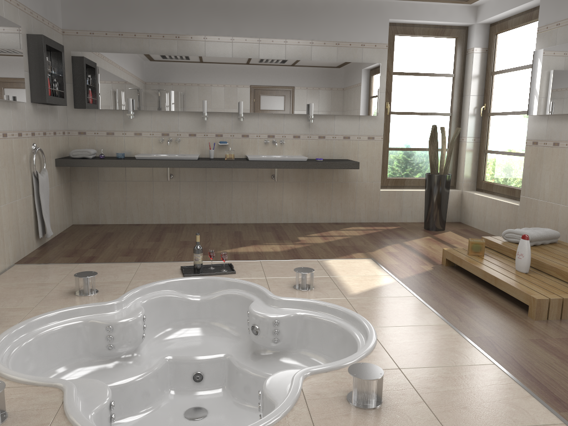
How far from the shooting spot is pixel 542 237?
13.2 feet

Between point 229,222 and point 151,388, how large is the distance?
295 centimetres

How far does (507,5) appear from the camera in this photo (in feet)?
17.2

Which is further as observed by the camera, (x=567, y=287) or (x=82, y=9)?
(x=82, y=9)

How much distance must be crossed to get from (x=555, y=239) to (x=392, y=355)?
243 cm

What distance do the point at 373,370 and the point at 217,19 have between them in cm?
456

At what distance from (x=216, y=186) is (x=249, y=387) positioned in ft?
10.0

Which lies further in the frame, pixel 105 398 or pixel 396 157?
pixel 396 157

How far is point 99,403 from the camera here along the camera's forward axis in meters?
2.11

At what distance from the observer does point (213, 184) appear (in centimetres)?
578

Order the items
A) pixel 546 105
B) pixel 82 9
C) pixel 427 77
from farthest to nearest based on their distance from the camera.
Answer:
pixel 427 77, pixel 82 9, pixel 546 105

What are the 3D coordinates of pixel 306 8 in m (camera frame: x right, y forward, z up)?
(0.25, 5.58, 2.32)

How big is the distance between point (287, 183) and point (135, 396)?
133 inches

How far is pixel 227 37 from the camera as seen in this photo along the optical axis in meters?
5.52

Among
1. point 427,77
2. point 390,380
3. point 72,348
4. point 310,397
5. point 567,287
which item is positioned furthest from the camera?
point 427,77

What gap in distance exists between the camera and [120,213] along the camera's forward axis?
5694 mm

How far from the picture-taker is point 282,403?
6.60 ft

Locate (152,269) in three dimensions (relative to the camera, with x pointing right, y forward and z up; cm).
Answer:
(-105, 392, -45)

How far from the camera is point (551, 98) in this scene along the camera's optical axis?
174 inches

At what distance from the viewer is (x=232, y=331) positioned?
3603mm

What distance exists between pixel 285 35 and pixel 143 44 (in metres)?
1.58

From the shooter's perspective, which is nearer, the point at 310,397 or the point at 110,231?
the point at 310,397

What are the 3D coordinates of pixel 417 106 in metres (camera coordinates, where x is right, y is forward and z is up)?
(1.66, 6.14, 1.33)
